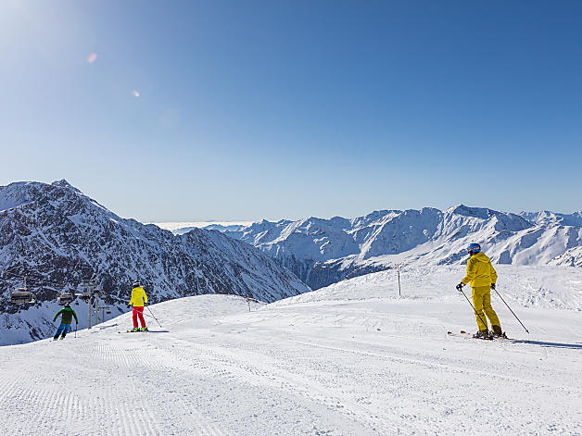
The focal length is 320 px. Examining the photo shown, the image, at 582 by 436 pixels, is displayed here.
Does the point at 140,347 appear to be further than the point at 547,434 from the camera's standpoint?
Yes

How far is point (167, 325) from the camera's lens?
55.9ft

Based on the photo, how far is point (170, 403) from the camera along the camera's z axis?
336cm

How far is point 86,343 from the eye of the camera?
31.3ft

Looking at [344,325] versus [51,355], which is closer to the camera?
[51,355]

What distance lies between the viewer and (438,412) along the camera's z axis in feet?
10.2

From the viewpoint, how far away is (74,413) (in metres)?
3.05

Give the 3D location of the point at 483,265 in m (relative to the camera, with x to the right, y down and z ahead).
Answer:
(4.77, 1.17, 8.05)

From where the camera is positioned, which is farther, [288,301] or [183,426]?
[288,301]

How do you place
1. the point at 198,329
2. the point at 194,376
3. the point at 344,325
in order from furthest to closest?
the point at 198,329 → the point at 344,325 → the point at 194,376

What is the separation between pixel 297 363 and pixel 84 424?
3110mm

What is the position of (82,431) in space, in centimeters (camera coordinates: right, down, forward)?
(-170, 175, 264)

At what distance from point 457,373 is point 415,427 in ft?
6.54

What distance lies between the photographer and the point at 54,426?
107 inches

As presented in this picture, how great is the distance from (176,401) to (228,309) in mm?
22733

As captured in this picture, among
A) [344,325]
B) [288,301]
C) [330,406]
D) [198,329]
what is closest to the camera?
[330,406]

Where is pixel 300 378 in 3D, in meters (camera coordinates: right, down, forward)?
(0.13, 2.14, 4.32)

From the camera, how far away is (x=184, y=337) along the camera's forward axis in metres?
9.66

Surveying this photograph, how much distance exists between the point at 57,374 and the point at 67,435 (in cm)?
279

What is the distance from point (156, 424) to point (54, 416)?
99cm

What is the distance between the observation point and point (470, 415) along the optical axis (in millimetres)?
3025

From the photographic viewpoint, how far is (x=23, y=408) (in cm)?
319

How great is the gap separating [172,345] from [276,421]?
18.5 feet
